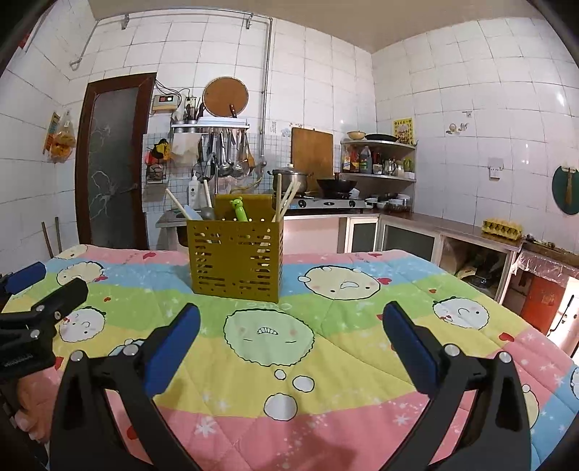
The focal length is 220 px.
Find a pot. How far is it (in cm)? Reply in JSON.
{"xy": [288, 174], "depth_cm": 146.0}
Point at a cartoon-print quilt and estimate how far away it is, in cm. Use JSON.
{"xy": [300, 381], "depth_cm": 18.8}
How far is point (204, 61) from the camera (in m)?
1.313
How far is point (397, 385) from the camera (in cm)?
16.8
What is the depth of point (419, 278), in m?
0.396
